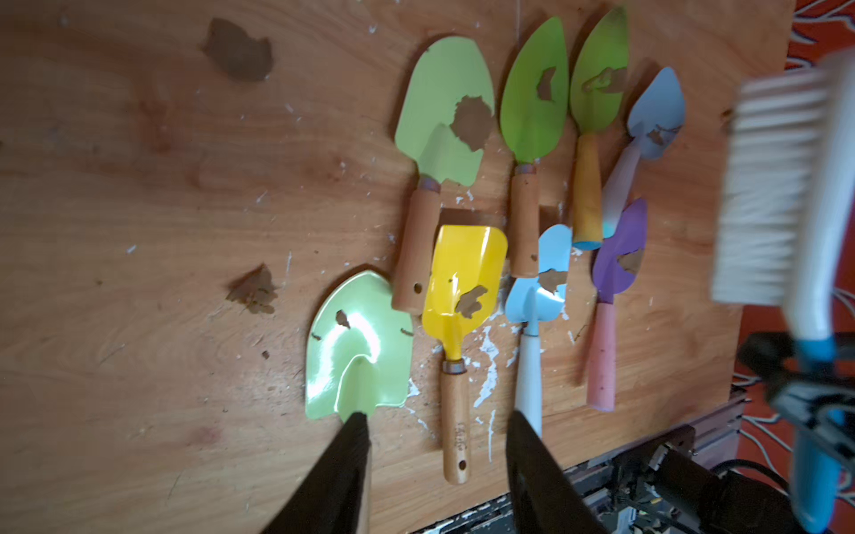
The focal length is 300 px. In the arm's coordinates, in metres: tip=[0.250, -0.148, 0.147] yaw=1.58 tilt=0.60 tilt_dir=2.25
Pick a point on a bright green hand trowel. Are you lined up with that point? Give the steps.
Bright green hand trowel: at (360, 336)
Going straight down, the gripper lands at: (345, 318)
Gap right in the image ~ 0.011 m
Gap up in the image ~ -0.015 m
Image right, in the arm's axes = (cos(yaw), sin(yaw)) = (cos(1.58), sin(1.58)) = (-0.009, 1.000)
Image up, in the arm's axes = (-sin(yaw), cos(yaw)) = (-1.000, -0.009)
Move = gap right * image right + gap up * image up = 0.011 * (-0.009, 1.000) + (-0.015) * (-1.000, -0.009) = (0.015, 0.011) m
New position = tip + move = (0.250, -0.148) + (0.015, 0.011) = (0.265, -0.137) m
Length of the move = sqrt(0.015**2 + 0.011**2) = 0.019 m
Lined up (within 0.02 m)? 0.019 < 0.02, so yes
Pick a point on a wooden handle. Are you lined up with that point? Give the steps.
Wooden handle: at (523, 182)
Going straight down, the gripper lands at: (345, 318)
Gap right in the image ~ 0.144 m
Gap up in the image ~ 0.091 m
Image right, in the arm's axes = (cos(yaw), sin(yaw)) = (cos(1.58), sin(1.58)) = (-0.009, 1.000)
Image up, in the arm's axes = (-sin(yaw), cos(yaw)) = (-1.000, -0.009)
Move = gap right * image right + gap up * image up = 0.144 * (-0.009, 1.000) + 0.091 * (-1.000, -0.009) = (-0.092, 0.143) m
New position = tip + move = (0.250, -0.148) + (-0.092, 0.143) = (0.158, -0.005) m
Length of the move = sqrt((-0.092)**2 + 0.143**2) = 0.170 m
Lined up (within 0.02 m)? 0.170 >= 0.02, so no
